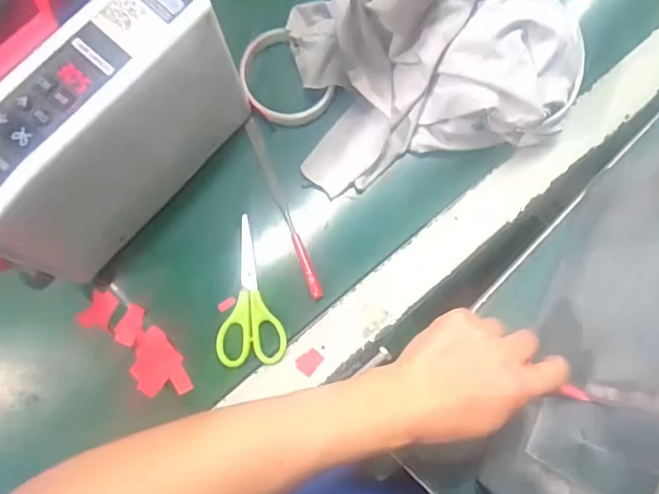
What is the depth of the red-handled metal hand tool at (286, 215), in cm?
45.5
